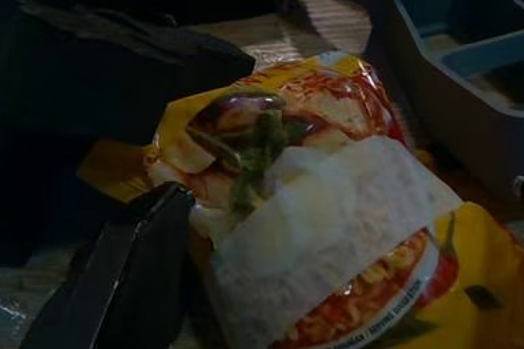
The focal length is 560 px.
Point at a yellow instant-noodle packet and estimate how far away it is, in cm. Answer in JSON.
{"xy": [381, 309], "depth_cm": 11.0}
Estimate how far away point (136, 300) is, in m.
0.07
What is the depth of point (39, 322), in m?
0.07
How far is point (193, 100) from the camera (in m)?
0.14
